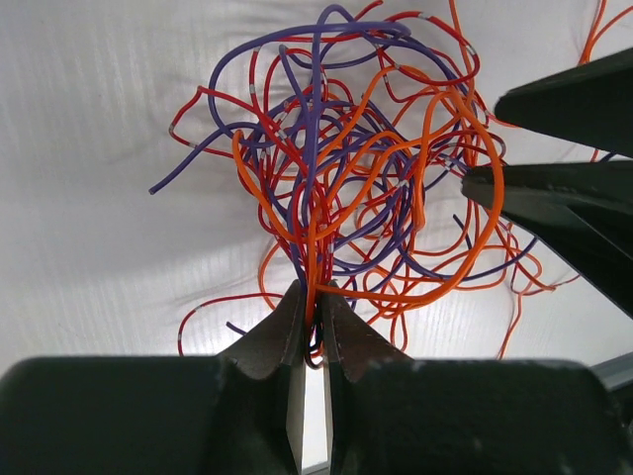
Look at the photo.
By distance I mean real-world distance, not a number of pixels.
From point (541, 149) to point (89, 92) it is 22cm.
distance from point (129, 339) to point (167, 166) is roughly 8cm
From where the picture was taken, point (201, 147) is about 14cm away.
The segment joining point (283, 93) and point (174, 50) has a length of 4cm.
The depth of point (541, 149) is 21cm.
